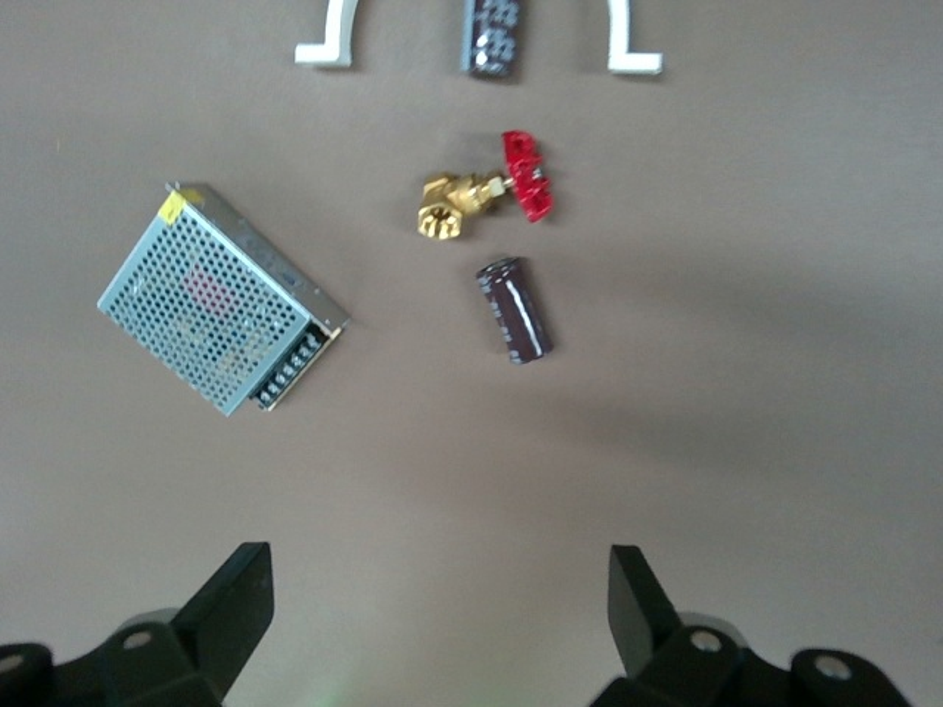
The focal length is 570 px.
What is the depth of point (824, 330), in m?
0.352
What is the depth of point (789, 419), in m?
0.374
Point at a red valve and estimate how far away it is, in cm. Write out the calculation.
Pixel: (525, 162)
Opposite edges: (515, 132), (541, 218)
Apparent span = √((541 - 515)² + (218 - 132)²) = 90 px
Physical span ≈ 4.7 cm
Depth = focal length · physical span / apparent span = 570 · 4.7 / 90 = 29.8 cm
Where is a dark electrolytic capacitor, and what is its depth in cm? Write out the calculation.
Pixel: (503, 280)
Opposite edges: (497, 260), (530, 359)
Apparent span = √((530 - 497)² + (359 - 260)²) = 104 px
Physical span ≈ 6.4 cm
Depth = focal length · physical span / apparent span = 570 · 6.4 / 104 = 35.1 cm
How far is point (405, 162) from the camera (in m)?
0.349
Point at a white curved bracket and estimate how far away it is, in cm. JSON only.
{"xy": [332, 52], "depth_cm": 31.0}
